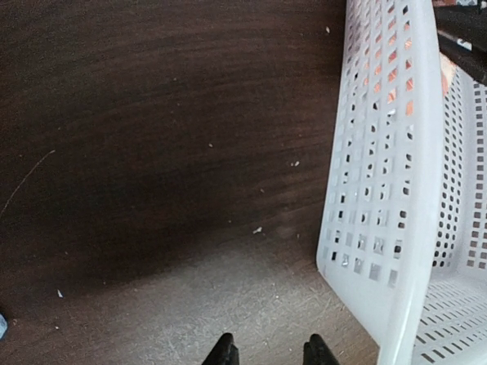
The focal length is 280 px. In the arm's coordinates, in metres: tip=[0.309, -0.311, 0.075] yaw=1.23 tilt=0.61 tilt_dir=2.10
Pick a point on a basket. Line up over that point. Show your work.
Basket: pixel (420, 248)
Going straight down, the gripper lands at: (225, 297)
Error right in the picture ~ 0.024 m
Error up in the picture ~ 0.040 m
Picture right, in the arm's axes = (cos(yaw), sin(yaw)) = (cos(1.23), sin(1.23)) = (0.334, 0.942)
Picture up, in the arm's axes = (-sin(yaw), cos(yaw)) = (-0.942, 0.334)
Move = error right * picture right + error up * picture up = 0.024 * (0.334, 0.942) + 0.040 * (-0.942, 0.334) = (-0.030, 0.036) m
New position = tip + move = (0.309, -0.311) + (-0.030, 0.036) = (0.279, -0.275) m
Length of the move = sqrt((-0.030)**2 + 0.036**2) = 0.047 m
Lined up already (within 0.02 m)? 0.047 >= 0.02, so no
